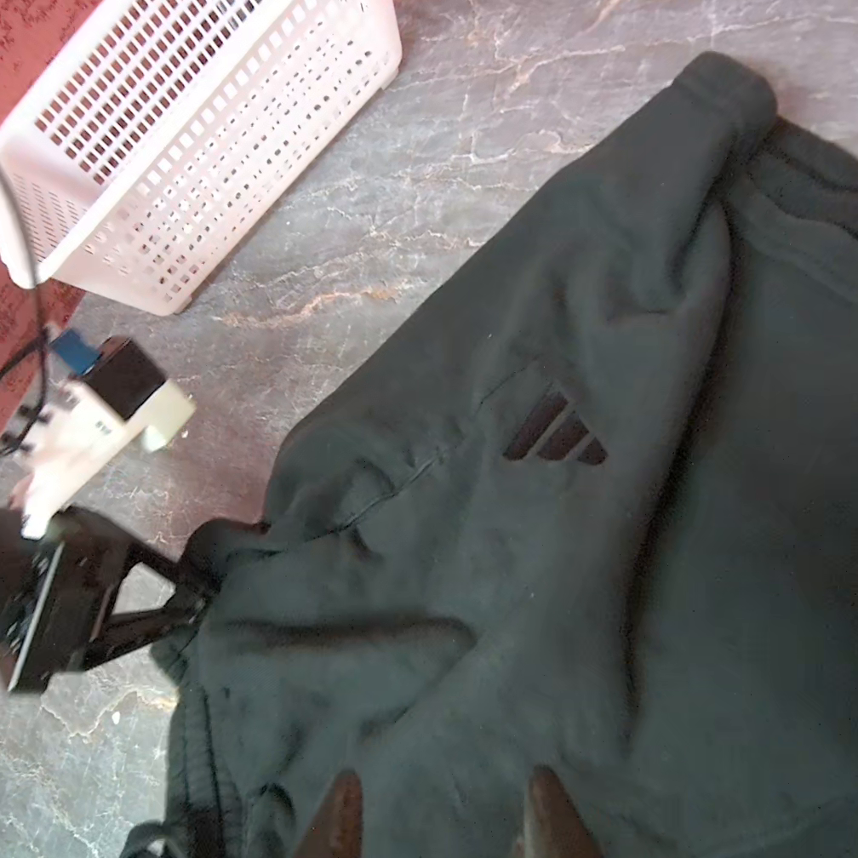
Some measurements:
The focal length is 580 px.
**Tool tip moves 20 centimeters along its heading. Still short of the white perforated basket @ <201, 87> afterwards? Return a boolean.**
true

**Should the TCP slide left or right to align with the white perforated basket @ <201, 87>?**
Left, as far as I can tell.

